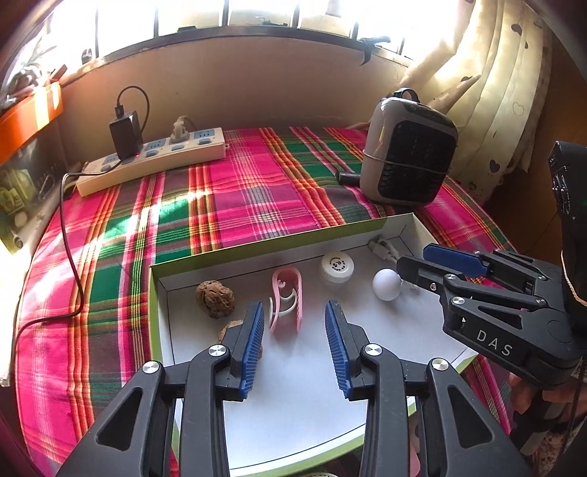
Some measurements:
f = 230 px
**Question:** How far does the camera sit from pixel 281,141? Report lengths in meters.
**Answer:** Maybe 0.360 m.

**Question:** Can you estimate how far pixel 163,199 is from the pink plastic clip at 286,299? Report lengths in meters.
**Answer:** Somewhere around 0.195 m.

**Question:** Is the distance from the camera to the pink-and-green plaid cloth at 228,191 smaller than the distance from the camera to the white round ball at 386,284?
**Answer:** no

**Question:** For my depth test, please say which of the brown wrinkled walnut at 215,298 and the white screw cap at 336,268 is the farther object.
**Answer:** The white screw cap is more distant.

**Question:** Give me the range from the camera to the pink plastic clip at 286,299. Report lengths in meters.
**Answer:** That's 0.157 m.

